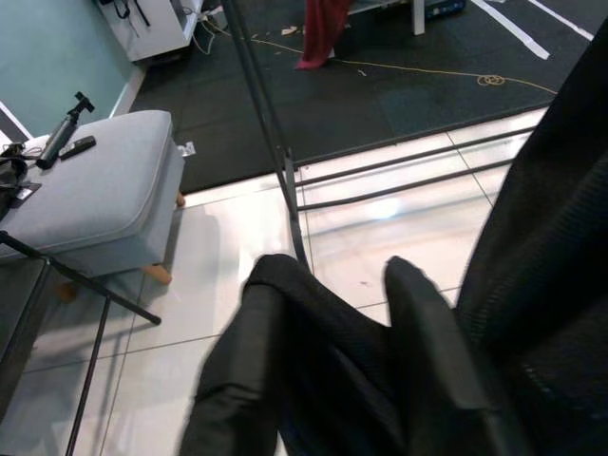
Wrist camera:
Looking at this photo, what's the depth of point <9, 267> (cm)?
around 74.1 centimetres

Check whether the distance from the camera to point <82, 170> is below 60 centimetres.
no

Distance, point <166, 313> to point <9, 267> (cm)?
around 39.4 centimetres

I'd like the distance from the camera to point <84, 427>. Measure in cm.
around 89.2 centimetres

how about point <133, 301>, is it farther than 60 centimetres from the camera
yes

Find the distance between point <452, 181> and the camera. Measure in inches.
around 44.9 inches

